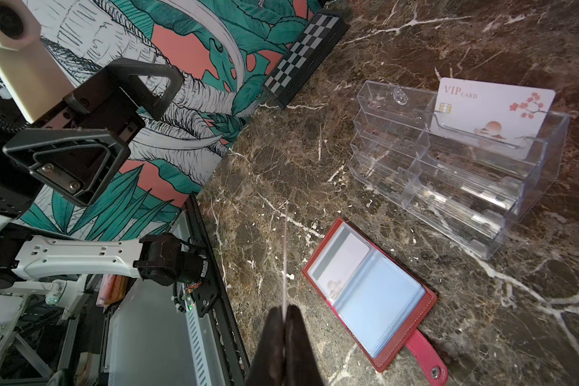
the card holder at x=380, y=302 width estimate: 4 in
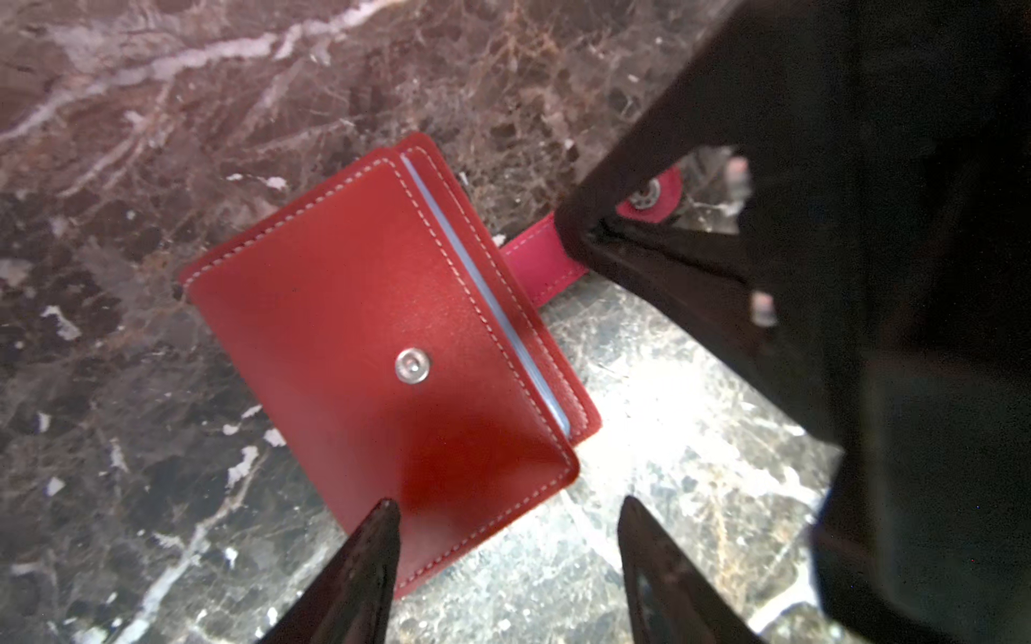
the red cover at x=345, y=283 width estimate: 3 in
